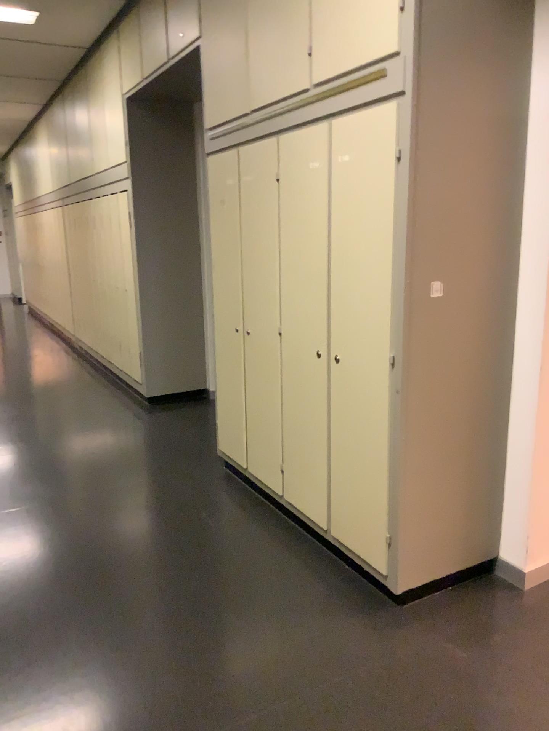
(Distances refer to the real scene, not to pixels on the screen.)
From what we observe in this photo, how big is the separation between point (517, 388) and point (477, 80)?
1130 mm

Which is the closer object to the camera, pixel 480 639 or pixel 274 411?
pixel 480 639

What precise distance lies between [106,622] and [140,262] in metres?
3.16

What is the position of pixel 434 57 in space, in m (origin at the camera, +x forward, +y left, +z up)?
(1.95, -0.52, 0.97)

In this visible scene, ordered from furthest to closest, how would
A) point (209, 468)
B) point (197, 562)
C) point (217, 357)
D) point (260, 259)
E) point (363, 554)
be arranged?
point (209, 468), point (217, 357), point (260, 259), point (197, 562), point (363, 554)

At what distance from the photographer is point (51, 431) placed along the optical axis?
440 cm

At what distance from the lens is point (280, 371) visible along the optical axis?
2.85 m

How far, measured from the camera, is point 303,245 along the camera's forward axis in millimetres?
2545

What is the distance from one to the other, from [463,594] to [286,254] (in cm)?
159

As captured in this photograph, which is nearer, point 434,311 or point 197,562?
point 434,311

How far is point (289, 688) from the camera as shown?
1.92 m

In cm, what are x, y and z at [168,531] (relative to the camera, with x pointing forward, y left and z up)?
(294, 51, -84)

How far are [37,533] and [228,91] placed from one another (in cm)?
235

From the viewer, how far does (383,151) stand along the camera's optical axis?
2051 mm

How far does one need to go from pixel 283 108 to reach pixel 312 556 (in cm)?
196

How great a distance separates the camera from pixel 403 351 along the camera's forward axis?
209cm

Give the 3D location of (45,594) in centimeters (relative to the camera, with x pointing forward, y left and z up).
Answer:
(244, 92, -96)

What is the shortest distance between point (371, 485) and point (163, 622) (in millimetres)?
931

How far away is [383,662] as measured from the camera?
203 cm

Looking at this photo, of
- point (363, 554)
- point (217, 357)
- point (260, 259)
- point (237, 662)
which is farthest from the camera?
point (217, 357)

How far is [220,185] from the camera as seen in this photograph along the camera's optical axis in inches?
122

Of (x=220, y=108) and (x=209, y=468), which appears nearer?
(x=220, y=108)

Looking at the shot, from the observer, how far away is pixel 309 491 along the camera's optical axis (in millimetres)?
2756
